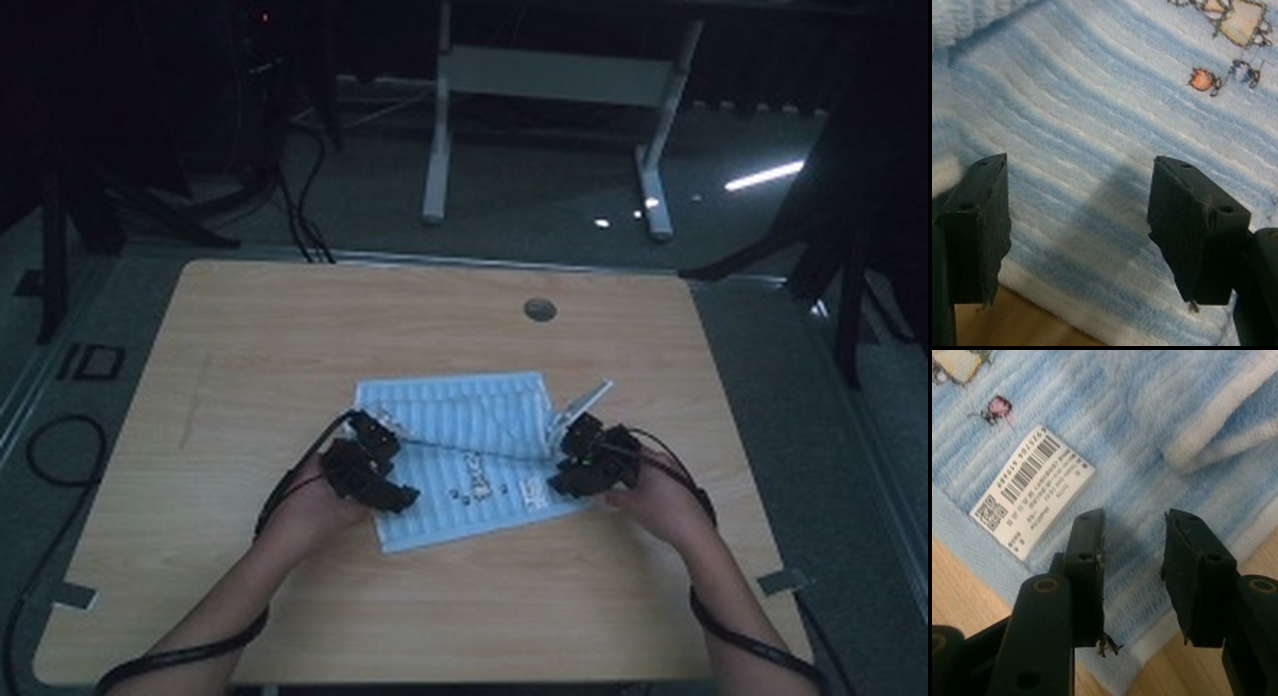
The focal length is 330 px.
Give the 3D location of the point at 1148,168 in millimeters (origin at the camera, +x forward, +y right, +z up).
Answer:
(121, 15, 2)

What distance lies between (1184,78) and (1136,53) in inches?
0.82

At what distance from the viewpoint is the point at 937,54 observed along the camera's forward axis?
9.5 cm

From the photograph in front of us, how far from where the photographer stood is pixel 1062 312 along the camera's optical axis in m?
0.106

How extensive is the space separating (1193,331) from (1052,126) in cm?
8.5

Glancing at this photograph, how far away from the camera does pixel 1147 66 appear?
0.128m

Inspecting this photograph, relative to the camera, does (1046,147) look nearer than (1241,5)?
Yes

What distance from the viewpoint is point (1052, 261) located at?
0.108 meters

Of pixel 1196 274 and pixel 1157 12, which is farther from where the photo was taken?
pixel 1157 12

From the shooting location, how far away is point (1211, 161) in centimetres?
12.7

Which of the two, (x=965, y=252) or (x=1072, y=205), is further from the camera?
(x=1072, y=205)

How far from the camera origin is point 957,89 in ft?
0.325

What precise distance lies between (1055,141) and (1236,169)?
0.218ft

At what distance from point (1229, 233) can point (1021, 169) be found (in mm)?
65

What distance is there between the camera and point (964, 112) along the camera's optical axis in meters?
0.098

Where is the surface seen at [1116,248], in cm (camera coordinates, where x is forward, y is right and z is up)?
(11.4, 0.4, -2.6)

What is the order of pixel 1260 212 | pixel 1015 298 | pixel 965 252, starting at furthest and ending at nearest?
pixel 1260 212, pixel 1015 298, pixel 965 252

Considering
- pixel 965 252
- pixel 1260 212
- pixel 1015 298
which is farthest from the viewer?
pixel 1260 212

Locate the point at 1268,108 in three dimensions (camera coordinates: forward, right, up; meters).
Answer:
(0.135, 0.061, 0.025)

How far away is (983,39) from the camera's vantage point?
10.1 cm

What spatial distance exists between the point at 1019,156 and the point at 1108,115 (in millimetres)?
36

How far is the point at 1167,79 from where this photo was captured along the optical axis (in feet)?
0.423

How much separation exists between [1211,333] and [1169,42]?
0.345ft
